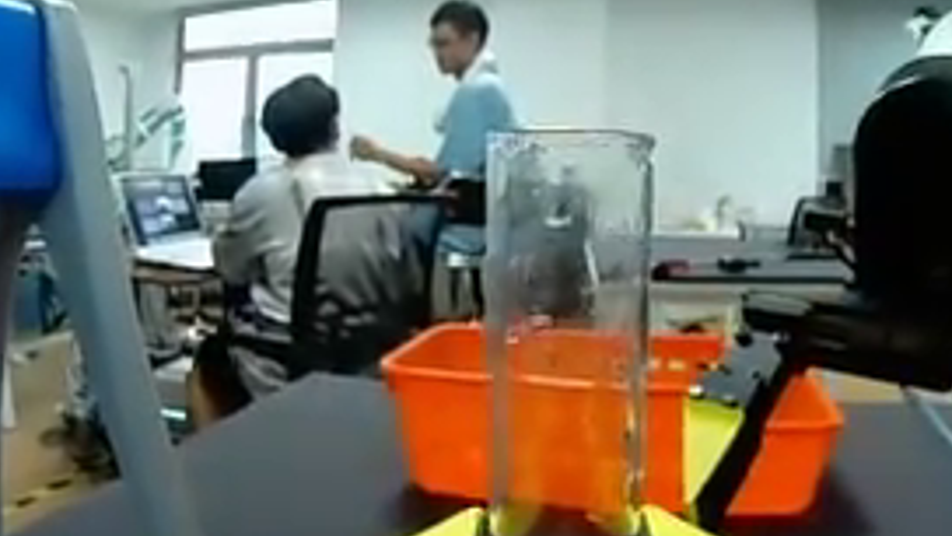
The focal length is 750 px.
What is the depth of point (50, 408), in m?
2.580
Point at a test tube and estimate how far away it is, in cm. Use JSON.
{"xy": [572, 194], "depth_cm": 9.1}
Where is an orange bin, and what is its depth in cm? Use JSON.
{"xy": [439, 380], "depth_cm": 44.5}
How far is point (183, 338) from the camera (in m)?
2.804
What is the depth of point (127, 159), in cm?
270.6
